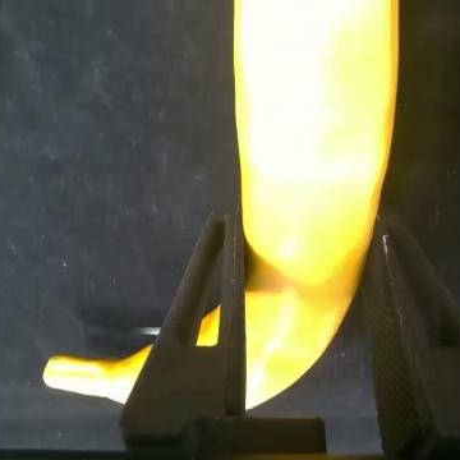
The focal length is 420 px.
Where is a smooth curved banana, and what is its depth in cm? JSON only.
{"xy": [311, 166], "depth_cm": 9.2}
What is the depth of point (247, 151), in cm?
9.7
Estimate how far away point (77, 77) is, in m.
0.105
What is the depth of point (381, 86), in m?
0.084
